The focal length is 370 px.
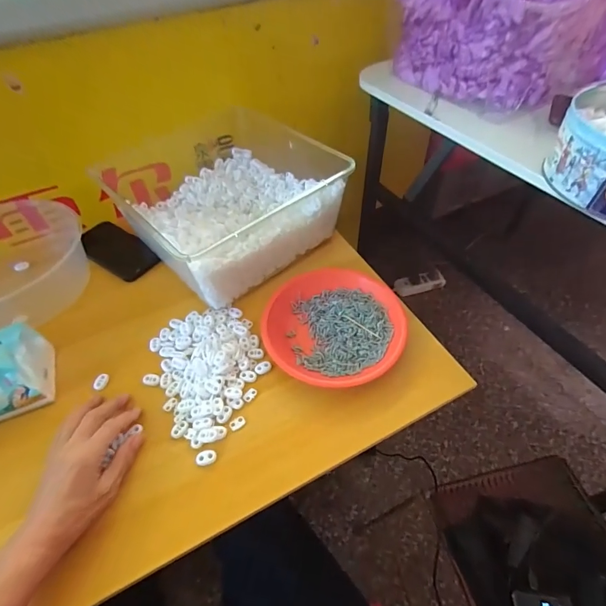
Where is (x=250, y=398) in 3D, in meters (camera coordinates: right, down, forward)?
(-0.066, 0.121, 0.464)

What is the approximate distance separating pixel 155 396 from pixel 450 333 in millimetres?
916

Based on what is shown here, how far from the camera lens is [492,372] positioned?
3.408ft

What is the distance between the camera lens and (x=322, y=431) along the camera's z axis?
0.44m

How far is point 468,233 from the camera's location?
1.37 m

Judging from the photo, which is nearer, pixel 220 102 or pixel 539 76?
pixel 539 76

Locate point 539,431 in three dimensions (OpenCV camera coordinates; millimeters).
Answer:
(593, 323, 924)

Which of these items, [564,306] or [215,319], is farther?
[564,306]

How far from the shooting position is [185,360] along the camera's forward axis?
489 millimetres

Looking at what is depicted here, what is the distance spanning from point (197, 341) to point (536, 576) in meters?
0.55

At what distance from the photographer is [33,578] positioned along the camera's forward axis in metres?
0.32

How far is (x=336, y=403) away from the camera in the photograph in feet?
1.50

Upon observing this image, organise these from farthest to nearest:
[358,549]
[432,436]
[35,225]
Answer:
[432,436]
[358,549]
[35,225]

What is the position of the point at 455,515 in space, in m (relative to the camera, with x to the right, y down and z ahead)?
(0.225, 0.315, 0.545)

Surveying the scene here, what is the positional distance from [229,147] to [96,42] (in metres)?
0.25

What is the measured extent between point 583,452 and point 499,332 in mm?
358

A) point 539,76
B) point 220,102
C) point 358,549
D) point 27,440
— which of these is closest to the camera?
point 27,440

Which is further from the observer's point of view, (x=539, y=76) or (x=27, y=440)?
(x=539, y=76)

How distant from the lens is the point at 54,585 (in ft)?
1.15

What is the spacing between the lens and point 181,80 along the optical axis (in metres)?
0.68

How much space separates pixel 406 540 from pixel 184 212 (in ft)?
2.67

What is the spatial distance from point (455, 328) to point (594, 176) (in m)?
0.80

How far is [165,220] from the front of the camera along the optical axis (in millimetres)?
582
